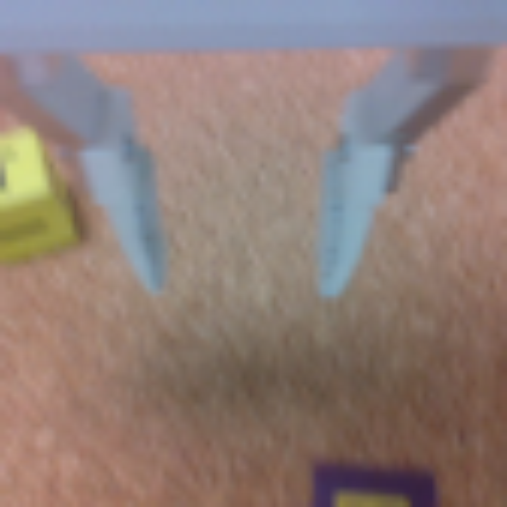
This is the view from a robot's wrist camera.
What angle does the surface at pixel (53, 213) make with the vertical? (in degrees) 5
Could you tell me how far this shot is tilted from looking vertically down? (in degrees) 32
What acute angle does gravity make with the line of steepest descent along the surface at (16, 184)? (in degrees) 79
